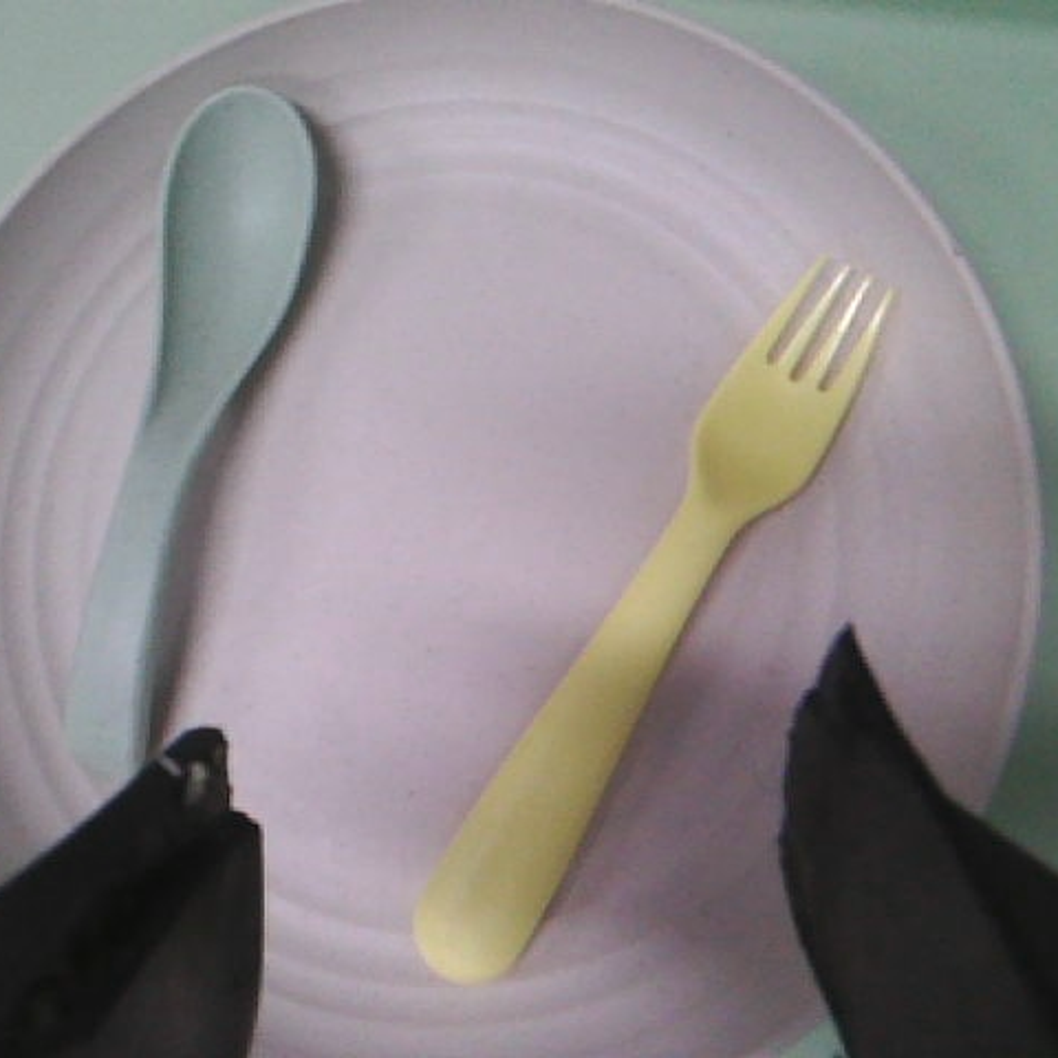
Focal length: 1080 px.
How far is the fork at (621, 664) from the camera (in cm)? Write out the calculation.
Actual size ≈ 16.3 cm
Endpoints: (435, 972), (860, 273)
Size in pixels = √((860 − 435)² + (972 − 273)²) = 818 px
Depth = focal length × actual size / size in pixels = 1080 × 16.3 / 818 = 21.5 cm
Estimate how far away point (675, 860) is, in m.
0.213
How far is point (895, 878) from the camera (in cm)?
8.7
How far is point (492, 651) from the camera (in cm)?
22.9
